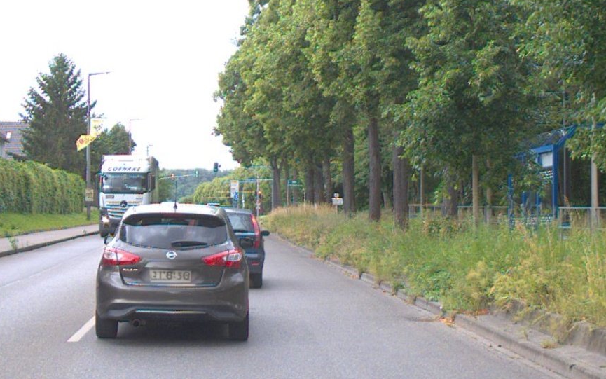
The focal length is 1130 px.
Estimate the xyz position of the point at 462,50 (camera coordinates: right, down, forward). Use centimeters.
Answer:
(324, -270, 2333)

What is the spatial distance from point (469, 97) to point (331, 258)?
35.9 ft

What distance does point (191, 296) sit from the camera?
1218cm

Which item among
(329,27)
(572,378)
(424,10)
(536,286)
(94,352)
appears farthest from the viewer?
(329,27)

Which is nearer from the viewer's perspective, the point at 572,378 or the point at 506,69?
the point at 572,378

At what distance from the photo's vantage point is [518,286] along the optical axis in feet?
46.8

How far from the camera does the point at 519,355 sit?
1227cm

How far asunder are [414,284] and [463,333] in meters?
5.10

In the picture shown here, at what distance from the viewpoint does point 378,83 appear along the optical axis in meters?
29.6

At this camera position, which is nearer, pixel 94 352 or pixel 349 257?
pixel 94 352

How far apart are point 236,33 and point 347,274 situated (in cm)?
3375

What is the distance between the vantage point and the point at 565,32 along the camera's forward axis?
1648 centimetres

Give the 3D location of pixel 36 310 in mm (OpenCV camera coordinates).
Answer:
(-3942, 1715, 16576)

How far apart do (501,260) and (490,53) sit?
7925mm

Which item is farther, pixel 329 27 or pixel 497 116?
pixel 329 27

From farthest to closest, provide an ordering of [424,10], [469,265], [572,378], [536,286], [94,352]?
[424,10]
[469,265]
[536,286]
[94,352]
[572,378]

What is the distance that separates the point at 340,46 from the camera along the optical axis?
32650mm

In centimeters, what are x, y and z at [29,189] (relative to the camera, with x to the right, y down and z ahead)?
(-1618, 0, 6614)

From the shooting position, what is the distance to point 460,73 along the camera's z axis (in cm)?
2299

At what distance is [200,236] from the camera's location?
12187mm

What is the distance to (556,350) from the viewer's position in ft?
38.7

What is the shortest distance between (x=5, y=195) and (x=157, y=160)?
8.48m

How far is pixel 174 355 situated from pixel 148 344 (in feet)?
2.87
